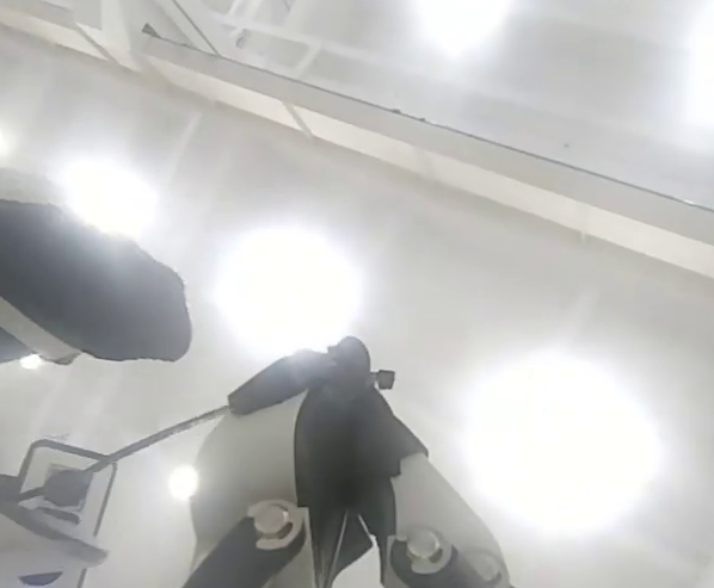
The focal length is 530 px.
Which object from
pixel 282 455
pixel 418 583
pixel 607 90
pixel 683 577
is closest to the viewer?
pixel 418 583

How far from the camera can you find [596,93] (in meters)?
2.761

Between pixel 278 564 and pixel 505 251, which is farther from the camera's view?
pixel 505 251

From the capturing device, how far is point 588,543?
214.7cm

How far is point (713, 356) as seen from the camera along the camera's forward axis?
2.294 m

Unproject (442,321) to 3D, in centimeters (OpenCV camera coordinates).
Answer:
(44.6, 17.9, 279.9)

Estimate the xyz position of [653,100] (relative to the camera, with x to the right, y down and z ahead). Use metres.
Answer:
(1.296, -0.787, 2.570)

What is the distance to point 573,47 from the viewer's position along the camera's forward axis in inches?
114.65

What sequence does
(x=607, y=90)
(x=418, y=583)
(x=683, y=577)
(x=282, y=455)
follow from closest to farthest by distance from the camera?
1. (x=418, y=583)
2. (x=282, y=455)
3. (x=683, y=577)
4. (x=607, y=90)

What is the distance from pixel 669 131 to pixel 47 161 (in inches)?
162.92

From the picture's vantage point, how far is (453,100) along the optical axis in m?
2.862

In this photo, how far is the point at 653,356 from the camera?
236.9 cm

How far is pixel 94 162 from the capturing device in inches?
160.54

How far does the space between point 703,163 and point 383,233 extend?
1477 mm

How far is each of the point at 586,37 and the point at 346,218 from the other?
143.5 centimetres

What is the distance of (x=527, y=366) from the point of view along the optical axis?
250.9cm

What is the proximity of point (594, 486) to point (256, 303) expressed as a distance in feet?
6.448

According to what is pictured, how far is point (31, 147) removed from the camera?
4.544 metres

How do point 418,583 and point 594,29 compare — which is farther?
point 594,29

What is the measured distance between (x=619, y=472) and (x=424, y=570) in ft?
8.117

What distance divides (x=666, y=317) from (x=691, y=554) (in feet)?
3.341

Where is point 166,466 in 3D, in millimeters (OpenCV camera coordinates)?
(-1111, 1028, 2946)

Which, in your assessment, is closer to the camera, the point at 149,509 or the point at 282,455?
the point at 282,455
